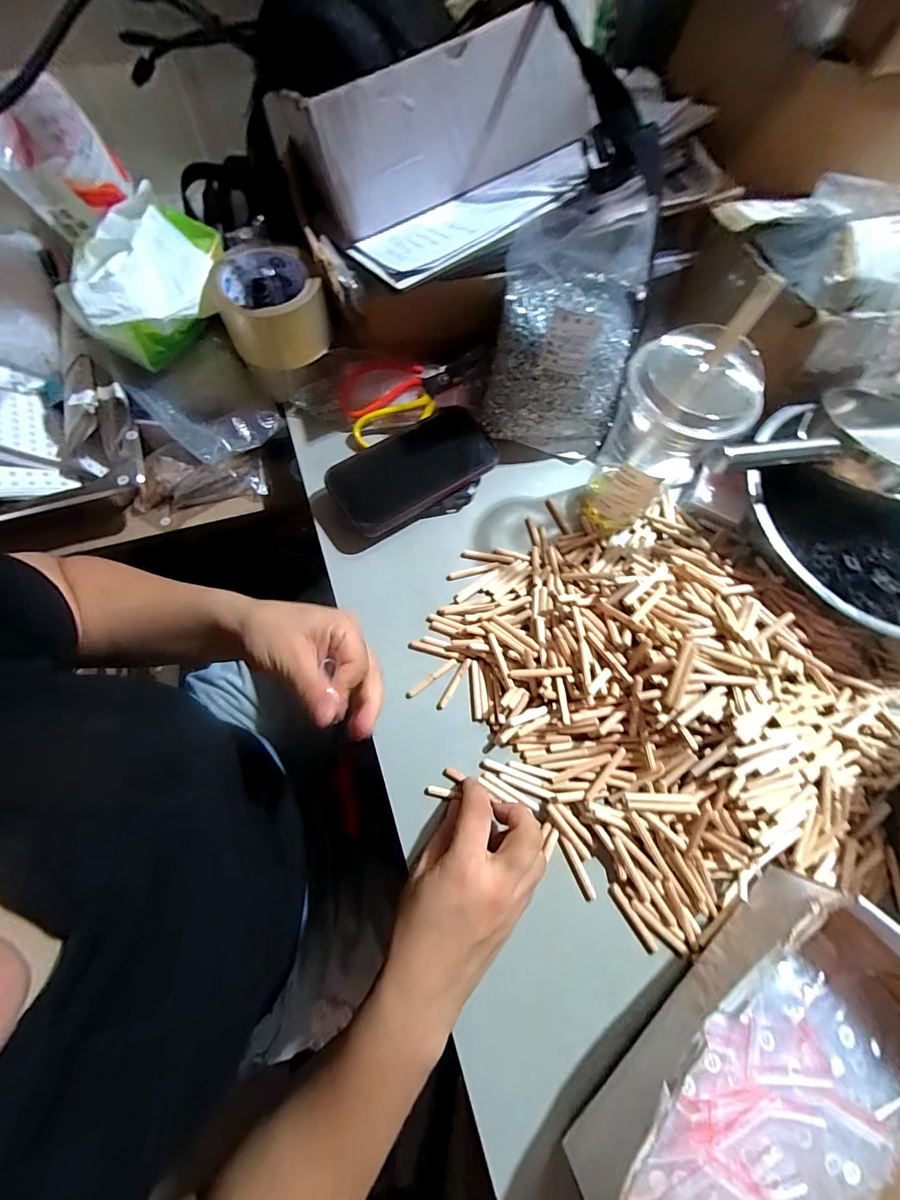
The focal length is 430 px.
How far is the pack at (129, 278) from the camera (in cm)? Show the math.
Edge pixels: (189, 217), (101, 342)
Physical size ≈ 13.9 cm
Size in pixels = √((189 − 101)² + (342 − 217)²) = 153 px
Depth = focal length × physical size ÷ size in pixels = 430 × 13.9 ÷ 153 = 39.1 cm
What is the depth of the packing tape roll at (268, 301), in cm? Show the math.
Edge pixels: (270, 244), (271, 374)
Physical size ≈ 12.4 cm
Size in pixels = √((271 − 270)² + (374 − 244)²) = 130 px
Depth = focal length × physical size ÷ size in pixels = 430 × 12.4 ÷ 130 = 41.0 cm
